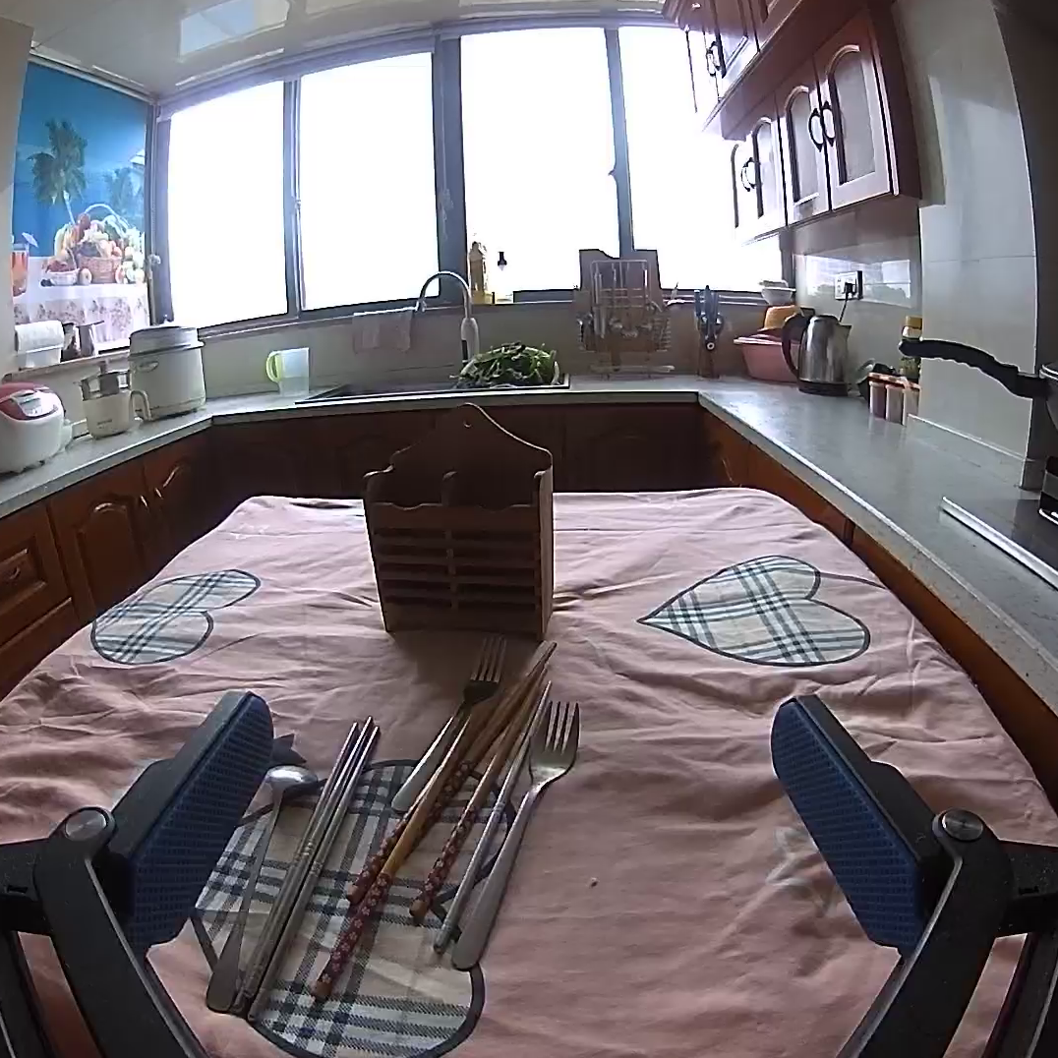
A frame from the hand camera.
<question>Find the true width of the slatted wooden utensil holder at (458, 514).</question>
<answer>151mm</answer>
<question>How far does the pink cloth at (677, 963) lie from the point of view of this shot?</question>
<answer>208mm</answer>
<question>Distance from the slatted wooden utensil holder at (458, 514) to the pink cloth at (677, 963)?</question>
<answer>355mm</answer>
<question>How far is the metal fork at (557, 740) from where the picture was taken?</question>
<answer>366mm</answer>
